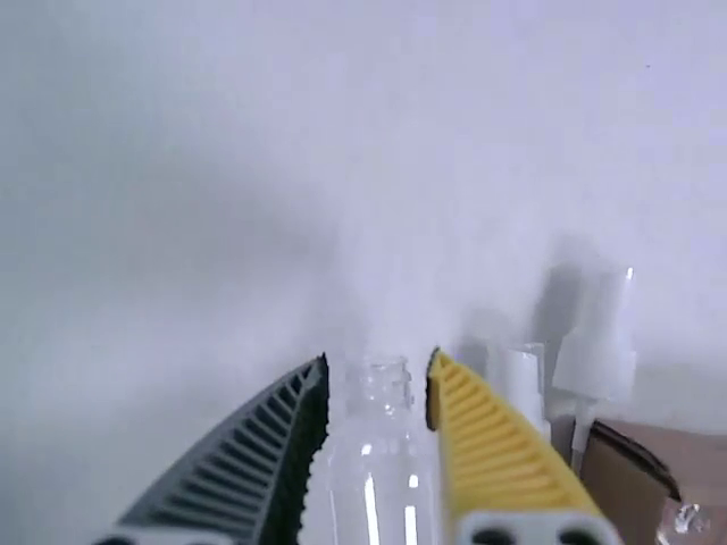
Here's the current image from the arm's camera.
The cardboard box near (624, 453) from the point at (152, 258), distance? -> approx. 5.7 inches
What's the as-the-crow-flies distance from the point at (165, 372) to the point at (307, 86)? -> approx. 3.6 inches
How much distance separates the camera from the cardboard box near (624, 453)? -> approx. 5.8 inches
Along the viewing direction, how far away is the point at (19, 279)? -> approx. 5.8 inches
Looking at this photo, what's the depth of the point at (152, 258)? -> approx. 5.8 inches
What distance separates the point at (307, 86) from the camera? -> approx. 5.7 inches
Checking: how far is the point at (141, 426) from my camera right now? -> approx. 6.1 inches
